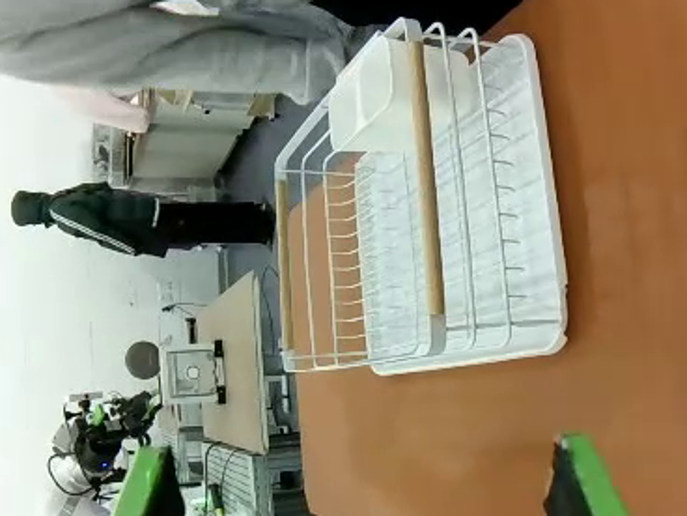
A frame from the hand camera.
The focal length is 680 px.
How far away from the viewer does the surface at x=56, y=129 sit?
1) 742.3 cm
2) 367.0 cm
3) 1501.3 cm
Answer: 2
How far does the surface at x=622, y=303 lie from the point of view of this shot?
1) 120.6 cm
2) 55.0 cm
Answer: 2
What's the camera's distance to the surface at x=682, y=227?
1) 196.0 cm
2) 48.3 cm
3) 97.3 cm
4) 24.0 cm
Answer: 2
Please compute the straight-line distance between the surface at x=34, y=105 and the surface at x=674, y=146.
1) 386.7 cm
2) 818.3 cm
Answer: 1
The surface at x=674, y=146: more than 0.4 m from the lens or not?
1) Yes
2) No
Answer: 1
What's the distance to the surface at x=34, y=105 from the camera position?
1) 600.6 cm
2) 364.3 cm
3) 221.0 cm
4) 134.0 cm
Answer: 2
